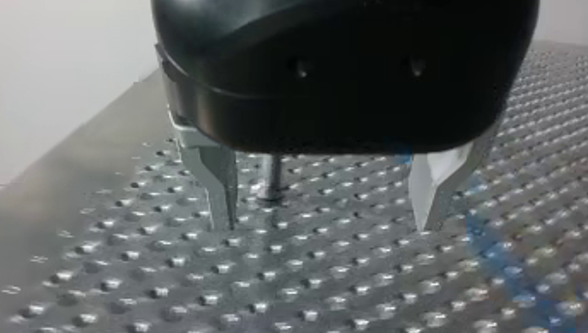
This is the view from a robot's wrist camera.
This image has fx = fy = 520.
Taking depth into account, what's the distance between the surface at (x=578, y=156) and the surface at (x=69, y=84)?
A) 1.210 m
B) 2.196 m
A

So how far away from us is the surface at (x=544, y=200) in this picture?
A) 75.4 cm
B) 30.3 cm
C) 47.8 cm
B

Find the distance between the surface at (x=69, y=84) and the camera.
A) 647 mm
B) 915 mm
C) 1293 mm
C

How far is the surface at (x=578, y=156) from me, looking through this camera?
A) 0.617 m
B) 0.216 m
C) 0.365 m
C

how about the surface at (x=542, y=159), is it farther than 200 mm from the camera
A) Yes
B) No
A

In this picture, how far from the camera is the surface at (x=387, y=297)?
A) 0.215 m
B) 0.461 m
A

